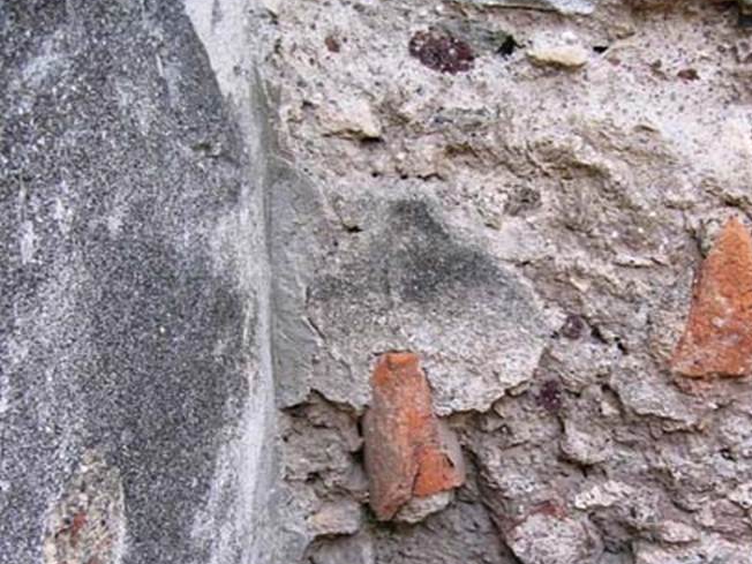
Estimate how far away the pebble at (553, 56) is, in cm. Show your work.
Endpoints: (526, 56), (588, 56)
True span ≈ 7.3 cm
Span in pixels = 588 - 526 = 62 px
Focal length ≈ 1250 px
Distance from the camera = focal length × true span / span in pixels = 1250 × 7.3 / 62 = 147.2 cm
